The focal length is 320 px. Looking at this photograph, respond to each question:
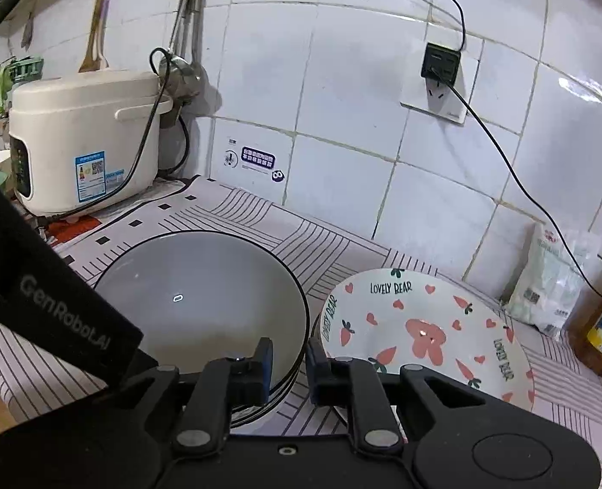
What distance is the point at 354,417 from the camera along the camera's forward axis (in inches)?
2.47

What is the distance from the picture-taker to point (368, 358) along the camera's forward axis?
237 mm

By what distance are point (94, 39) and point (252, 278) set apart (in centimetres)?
73.4

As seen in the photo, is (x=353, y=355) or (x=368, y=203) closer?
(x=353, y=355)

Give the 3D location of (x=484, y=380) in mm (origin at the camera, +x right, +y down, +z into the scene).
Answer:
(163, 114, 229)

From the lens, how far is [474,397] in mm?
69

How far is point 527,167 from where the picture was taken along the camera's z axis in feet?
1.074

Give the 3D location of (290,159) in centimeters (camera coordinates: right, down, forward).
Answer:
(-1.6, -12.9, 47.2)

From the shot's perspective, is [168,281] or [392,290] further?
[392,290]

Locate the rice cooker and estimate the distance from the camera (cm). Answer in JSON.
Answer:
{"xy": [86, 140], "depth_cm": 33.2}

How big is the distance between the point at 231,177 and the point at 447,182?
34.2 centimetres

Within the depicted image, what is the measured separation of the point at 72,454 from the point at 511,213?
463 mm

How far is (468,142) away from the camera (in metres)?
0.354

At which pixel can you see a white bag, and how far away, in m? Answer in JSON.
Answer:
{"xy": [557, 286], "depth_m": 0.307}

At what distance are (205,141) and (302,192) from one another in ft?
0.655

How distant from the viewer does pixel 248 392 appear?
0.276ft

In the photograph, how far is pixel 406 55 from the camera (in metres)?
0.341

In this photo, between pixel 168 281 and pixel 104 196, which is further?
pixel 104 196

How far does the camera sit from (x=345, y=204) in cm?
46.4
